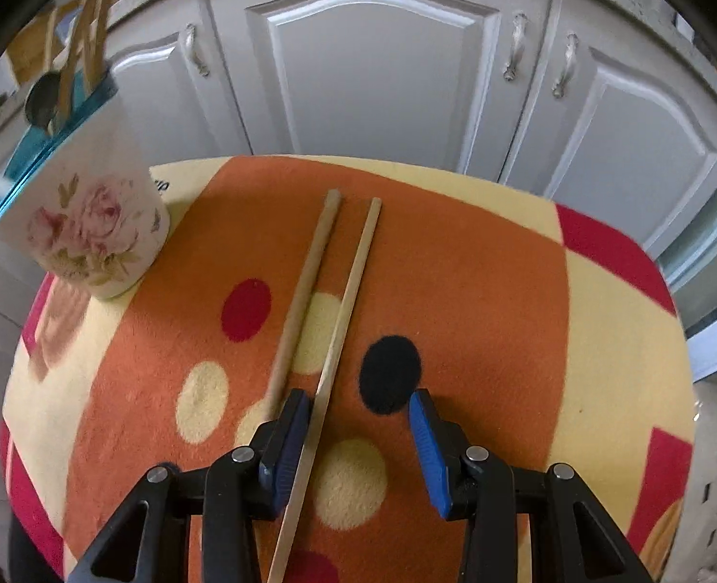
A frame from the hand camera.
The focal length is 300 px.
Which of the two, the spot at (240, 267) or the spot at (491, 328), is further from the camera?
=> the spot at (240, 267)
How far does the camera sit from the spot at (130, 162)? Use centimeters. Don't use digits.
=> twelve centimetres
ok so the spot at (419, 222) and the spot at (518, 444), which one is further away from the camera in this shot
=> the spot at (419, 222)
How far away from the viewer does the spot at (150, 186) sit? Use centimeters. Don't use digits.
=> fifteen centimetres
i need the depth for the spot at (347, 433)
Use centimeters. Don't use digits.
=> eleven centimetres
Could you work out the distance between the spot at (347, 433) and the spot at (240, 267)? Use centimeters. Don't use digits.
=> eleven centimetres
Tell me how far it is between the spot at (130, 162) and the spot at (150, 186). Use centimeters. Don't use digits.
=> three centimetres
